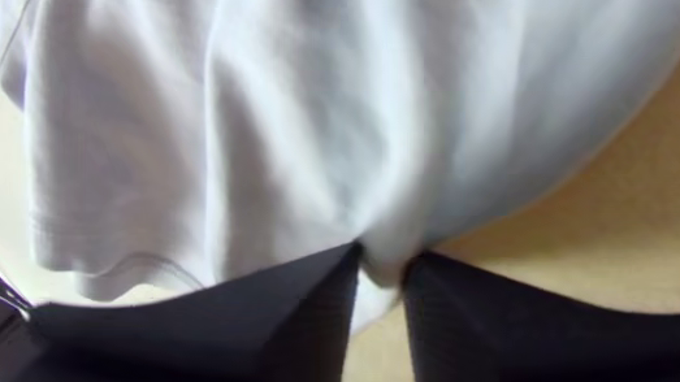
[INFO] depth reading for point (550,276) (cm): 10.1
[INFO] d(point (550,276), point (150,53)) (cm): 11.6
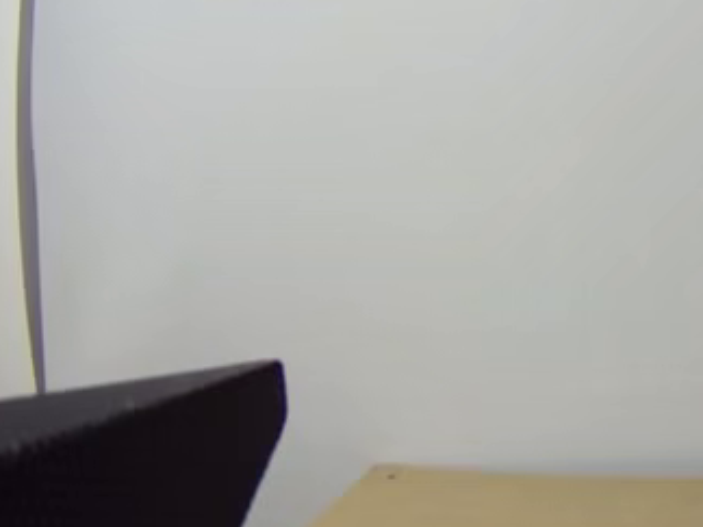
[INFO] depth reading for point (181,345) (cm): 69.0
[INFO] d(point (610,211), point (181,345)) (cm): 40.2
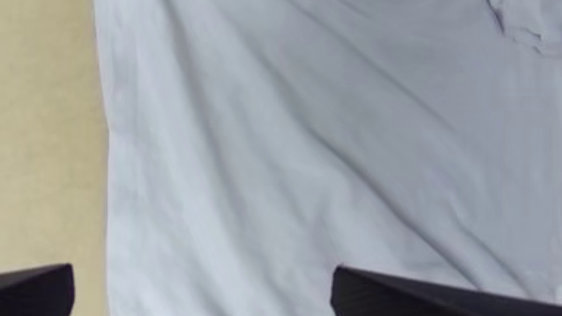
[INFO] depth reading for point (231,213) (cm): 31.4
[INFO] d(point (557,119), point (109,63)) (cm): 48.1
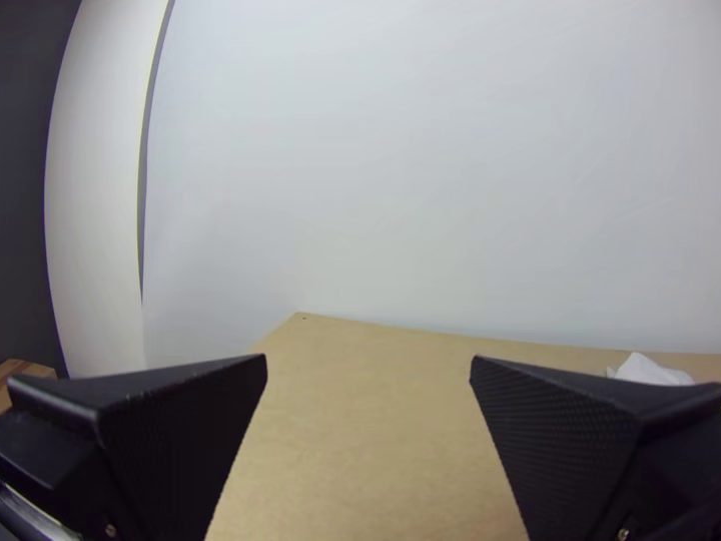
[INFO] depth reading for point (457,516) (cm): 19.4
[INFO] d(point (603,58), point (457,516)) (cm): 70.9
